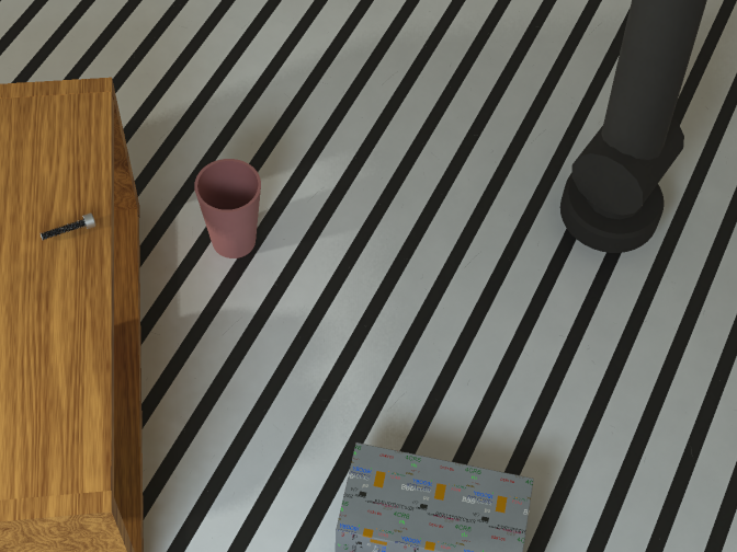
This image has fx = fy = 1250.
Query: Depth to the point at (132, 265), please. (Unit: cm) A rough figure will do.
Result: Close to 129cm.
Query: Give me the direct distance from the bolt near (70, 227) to the cup near (227, 194). (Unit: cm) A rough figure will do.
Result: 26cm or so.
Query: The point at (111, 108) and the point at (543, 96): how much farther off is the second one (cm)? A rough figure will do.
Result: Close to 29cm.
